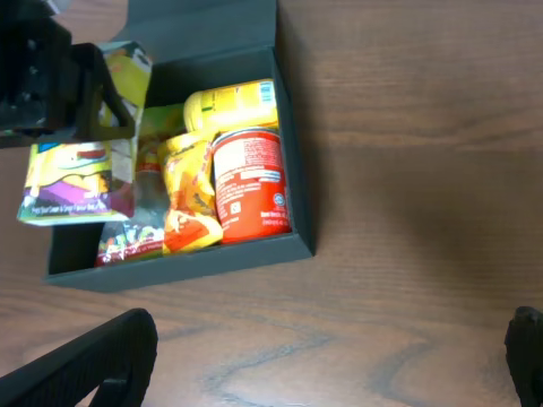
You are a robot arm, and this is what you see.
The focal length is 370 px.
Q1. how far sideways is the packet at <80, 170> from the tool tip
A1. left: 17.9 cm

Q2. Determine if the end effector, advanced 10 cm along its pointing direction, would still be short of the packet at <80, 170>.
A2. yes

